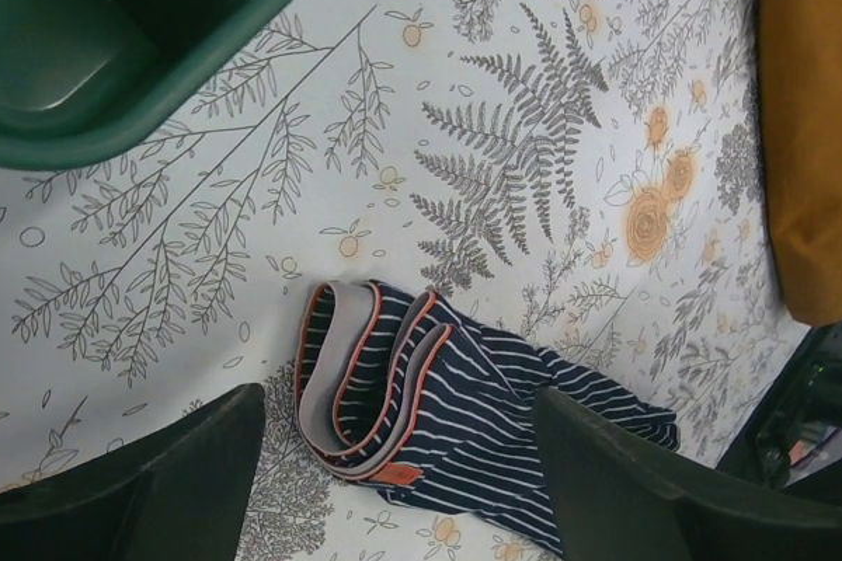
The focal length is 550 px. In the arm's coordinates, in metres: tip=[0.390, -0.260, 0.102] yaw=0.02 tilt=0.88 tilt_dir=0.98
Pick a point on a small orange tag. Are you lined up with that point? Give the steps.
Small orange tag: at (400, 474)
Going straight down, the gripper lands at: (281, 344)
Error right in the image ≈ 0.031 m
Error up in the image ≈ -0.048 m
Image right, in the arm's axes = (cos(yaw), sin(yaw)) = (cos(0.02), sin(0.02)) = (1.000, 0.020)
Image up, in the arm's axes = (-sin(yaw), cos(yaw)) = (-0.020, 1.000)
Move = error right × image right + error up × image up = 0.031 × (1.000, 0.020) + (-0.048) × (-0.020, 1.000) = (0.032, -0.047) m
Target = tip + move = (0.390, -0.260) + (0.032, -0.047) = (0.422, -0.307) m
Distance to move = √(0.032² + (-0.047)²) = 0.057 m
Lined up (within 0.02 m)? 0.057 ≥ 0.02, so no
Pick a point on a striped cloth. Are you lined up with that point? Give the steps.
Striped cloth: at (416, 396)
Going straight down, the gripper lands at: (281, 344)
Error right in the image ≈ 0.034 m
Error up in the image ≈ -0.016 m
Image right, in the arm's axes = (cos(yaw), sin(yaw)) = (cos(0.02), sin(0.02)) = (1.000, 0.020)
Image up, in the arm's axes = (-sin(yaw), cos(yaw)) = (-0.020, 1.000)
Move = error right × image right + error up × image up = 0.034 × (1.000, 0.020) + (-0.016) × (-0.020, 1.000) = (0.034, -0.015) m
Target = tip + move = (0.390, -0.260) + (0.034, -0.015) = (0.424, -0.275) m
Distance to move = √(0.034² + (-0.015)²) = 0.037 m
Lined up (within 0.02 m)? 0.037 ≥ 0.02, so no
